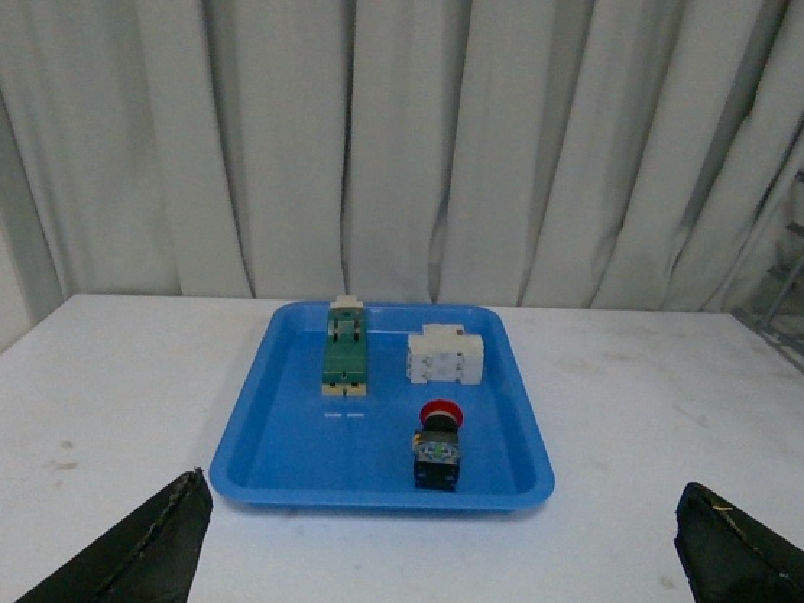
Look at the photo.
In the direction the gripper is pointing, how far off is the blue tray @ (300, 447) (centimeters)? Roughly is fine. About 32 cm
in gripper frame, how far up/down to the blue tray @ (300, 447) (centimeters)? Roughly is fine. 25 cm down
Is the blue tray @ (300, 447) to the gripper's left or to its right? Left
